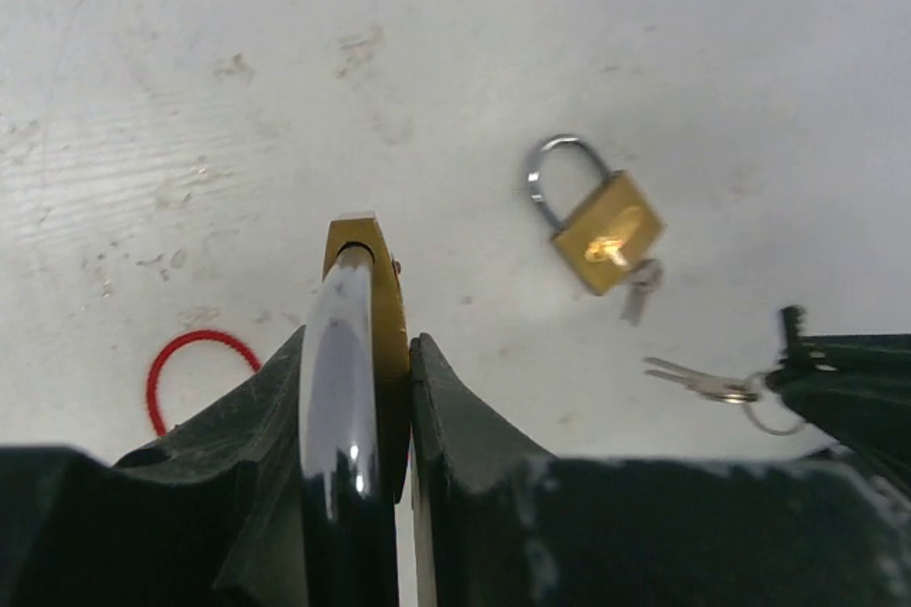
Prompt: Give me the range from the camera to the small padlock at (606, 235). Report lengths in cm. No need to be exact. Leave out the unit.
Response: 39

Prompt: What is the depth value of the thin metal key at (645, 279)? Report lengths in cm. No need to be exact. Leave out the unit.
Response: 42

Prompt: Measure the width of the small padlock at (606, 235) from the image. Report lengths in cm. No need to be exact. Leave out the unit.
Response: 6

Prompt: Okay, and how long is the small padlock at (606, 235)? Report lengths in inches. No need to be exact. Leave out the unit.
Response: 4

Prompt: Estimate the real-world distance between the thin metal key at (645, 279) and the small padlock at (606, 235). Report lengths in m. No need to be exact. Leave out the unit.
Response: 0.05

